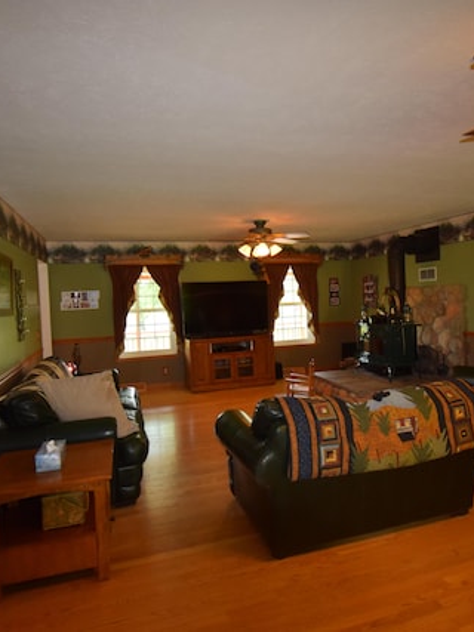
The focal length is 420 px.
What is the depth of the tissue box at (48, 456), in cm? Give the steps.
Edges: (50, 440), (50, 472)
Real size ≈ 18.0 cm
Apparent size = 472 - 440 = 32 px
Depth = focal length * real size / apparent size = 420 * 18.0 / 32 = 236.2 cm
